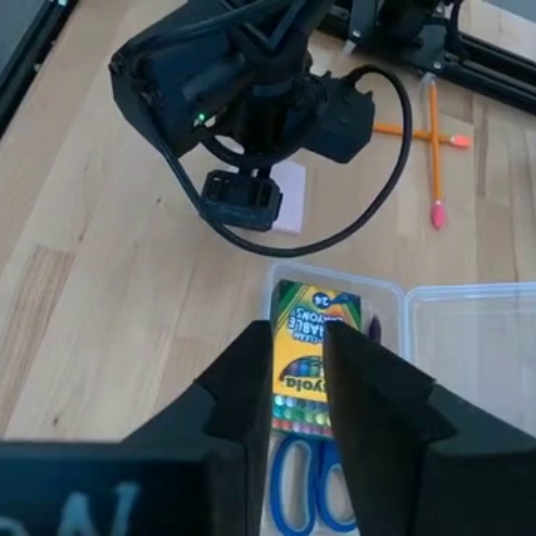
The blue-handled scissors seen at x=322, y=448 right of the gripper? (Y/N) Y.
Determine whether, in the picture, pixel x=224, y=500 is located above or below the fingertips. Below.
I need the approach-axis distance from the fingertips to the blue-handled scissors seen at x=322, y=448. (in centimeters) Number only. 20.6
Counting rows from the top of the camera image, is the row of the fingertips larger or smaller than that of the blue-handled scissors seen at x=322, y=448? Smaller.
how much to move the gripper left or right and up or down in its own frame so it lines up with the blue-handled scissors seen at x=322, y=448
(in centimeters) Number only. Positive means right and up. [4.7, -21.3]
